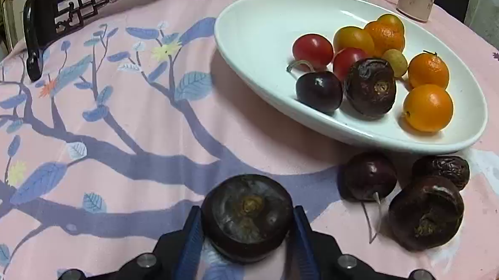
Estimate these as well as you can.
One statement says the dark round mangosteen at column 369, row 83 is right of the image centre; another says it is left. Which should be accepted, the first or the second?
Answer: The first.
Would cropping away the left half of the photo leave the dark round mangosteen in it?
Answer: Yes.
Taking the top-left corner as the origin, which would have the minimum y pixel coordinate, the dark round mangosteen or the largest dark fruit at column 246, row 214?
Answer: The dark round mangosteen.
